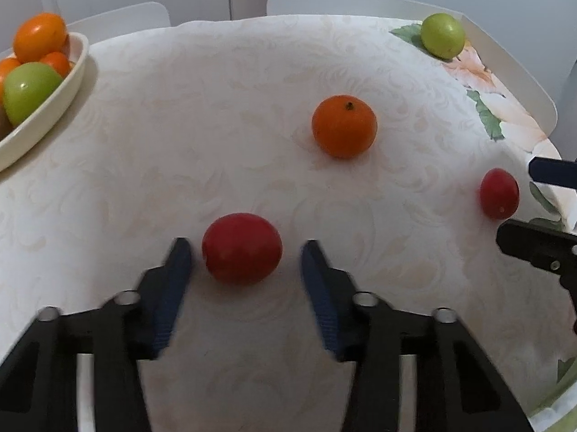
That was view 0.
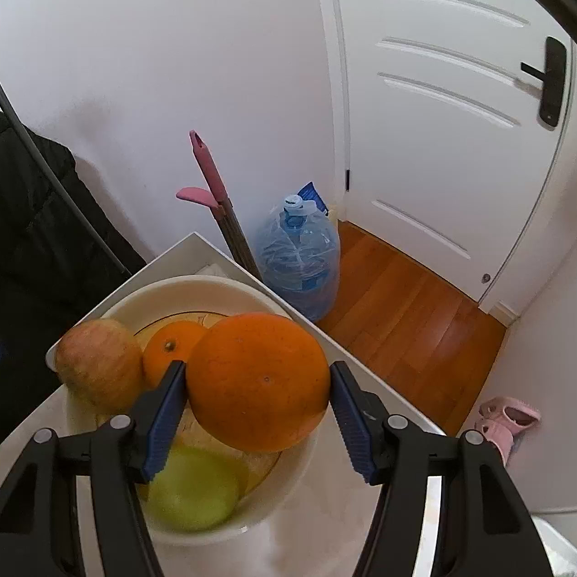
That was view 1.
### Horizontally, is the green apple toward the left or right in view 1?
left

